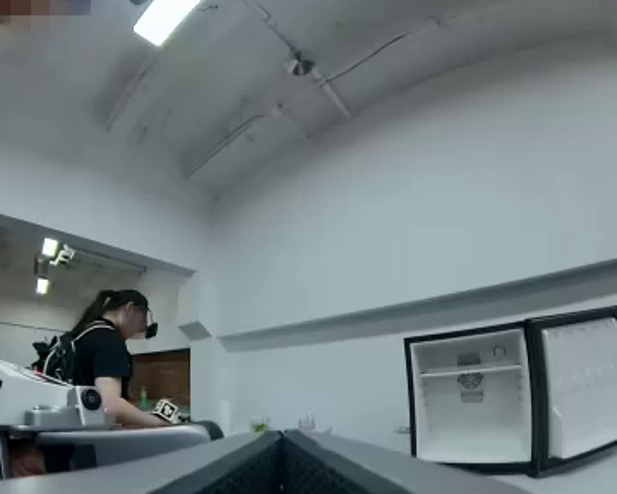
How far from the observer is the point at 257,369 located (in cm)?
202.8

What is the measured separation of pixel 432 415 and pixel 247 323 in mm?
1620

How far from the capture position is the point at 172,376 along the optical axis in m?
2.77

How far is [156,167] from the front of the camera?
8.126ft

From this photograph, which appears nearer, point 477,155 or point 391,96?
point 477,155

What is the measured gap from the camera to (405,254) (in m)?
1.58

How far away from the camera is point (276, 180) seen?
2515mm

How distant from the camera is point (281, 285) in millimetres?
2040

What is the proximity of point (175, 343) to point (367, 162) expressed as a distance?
2.92 metres

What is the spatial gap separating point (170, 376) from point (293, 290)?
230.2cm

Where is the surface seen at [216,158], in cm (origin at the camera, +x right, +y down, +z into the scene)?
(-92.1, -94.0, 259.9)

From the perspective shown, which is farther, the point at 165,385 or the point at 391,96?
the point at 165,385

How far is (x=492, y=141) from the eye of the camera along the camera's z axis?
1.50m

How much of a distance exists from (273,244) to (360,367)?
1.24 m

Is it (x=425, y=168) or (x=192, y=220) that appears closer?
(x=425, y=168)

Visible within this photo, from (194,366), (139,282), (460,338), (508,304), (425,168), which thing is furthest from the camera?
(139,282)

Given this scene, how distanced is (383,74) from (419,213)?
1.20 m

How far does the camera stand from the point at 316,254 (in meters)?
1.96

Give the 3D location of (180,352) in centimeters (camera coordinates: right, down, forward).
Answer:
(-160.5, 128.4, 281.2)

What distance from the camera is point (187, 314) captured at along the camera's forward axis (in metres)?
2.37

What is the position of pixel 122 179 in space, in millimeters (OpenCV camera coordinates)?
(-1702, -713, 2104)

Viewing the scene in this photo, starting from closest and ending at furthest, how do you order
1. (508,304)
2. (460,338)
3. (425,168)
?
(460,338) < (508,304) < (425,168)

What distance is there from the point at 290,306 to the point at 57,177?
87.66 inches
